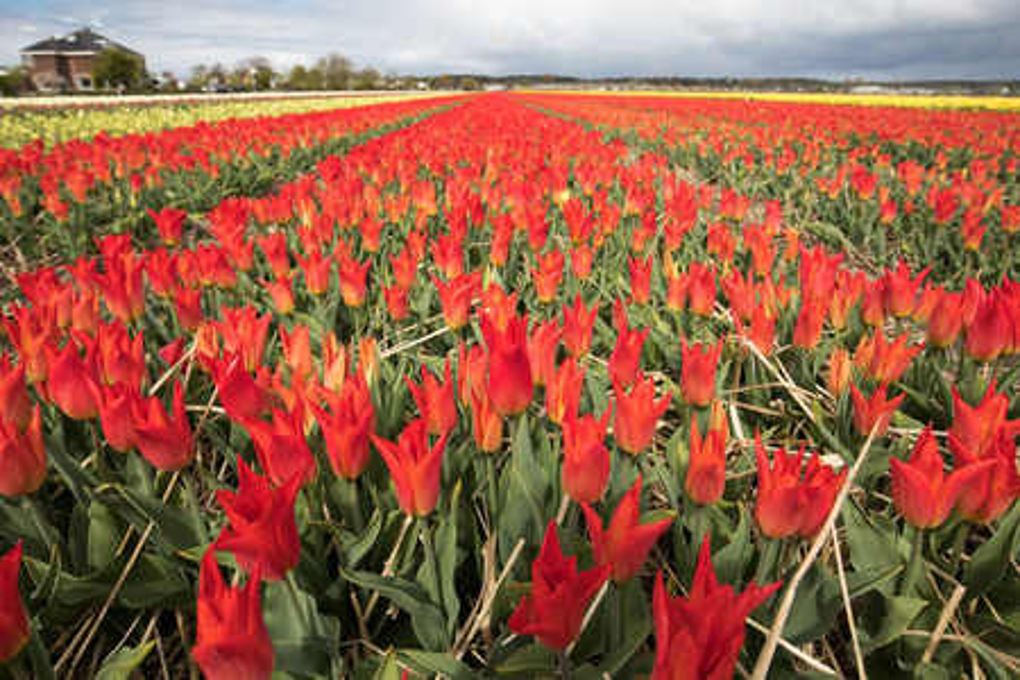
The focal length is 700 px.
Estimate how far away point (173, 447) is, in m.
0.541
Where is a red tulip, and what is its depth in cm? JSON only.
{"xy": [556, 597], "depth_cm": 39.6}
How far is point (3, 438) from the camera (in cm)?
50.8
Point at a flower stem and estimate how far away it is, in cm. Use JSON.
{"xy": [431, 561], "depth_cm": 55.0}
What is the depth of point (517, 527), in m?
0.598
